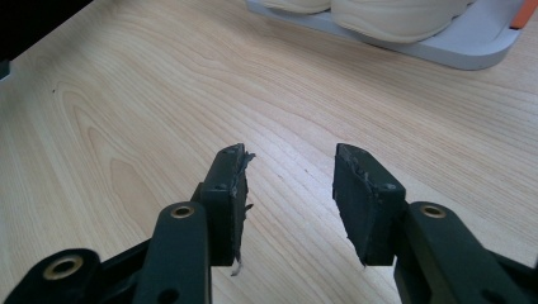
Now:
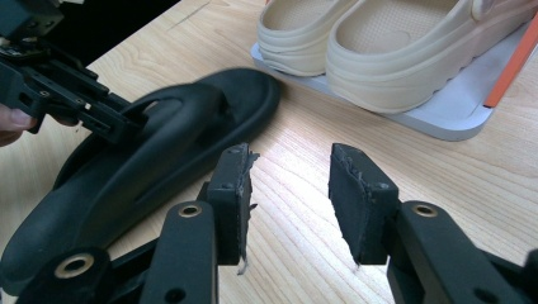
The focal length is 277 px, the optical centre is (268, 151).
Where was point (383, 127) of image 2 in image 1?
[395, 61]
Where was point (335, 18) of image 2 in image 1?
out of view
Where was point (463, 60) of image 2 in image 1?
out of view
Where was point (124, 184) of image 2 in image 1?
moved
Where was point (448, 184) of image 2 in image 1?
[471, 114]
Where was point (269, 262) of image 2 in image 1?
[277, 207]
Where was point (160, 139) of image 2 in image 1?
moved
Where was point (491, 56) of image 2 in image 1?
out of view
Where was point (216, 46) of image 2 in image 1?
out of view
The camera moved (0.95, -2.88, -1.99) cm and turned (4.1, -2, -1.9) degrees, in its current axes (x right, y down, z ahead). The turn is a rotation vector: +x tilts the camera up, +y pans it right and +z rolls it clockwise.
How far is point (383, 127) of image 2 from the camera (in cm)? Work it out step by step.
In image 1: (395, 61)
Lens distortion: small
Without the rotation = (395, 61) rotated by (-4.1, 2, 1.9) degrees = (407, 86)
Shift in y = 86 − 127 = -41 px
Pixels from centre = 86 − 151 = -65 px
Depth = (focal length × move down − pixels from centre × move ahead) ÷ shift = (277 × (-2.88) − (-65) × (-1.99)) ÷ (-41) = (-797.76 − 129.35) ÷ (-41) = -927.11 ÷ (-41) = 22.6 cm
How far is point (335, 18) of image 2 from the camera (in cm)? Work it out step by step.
In image 1: out of view, so can't triangulate
Depth by eye ≈ 22.9 cm
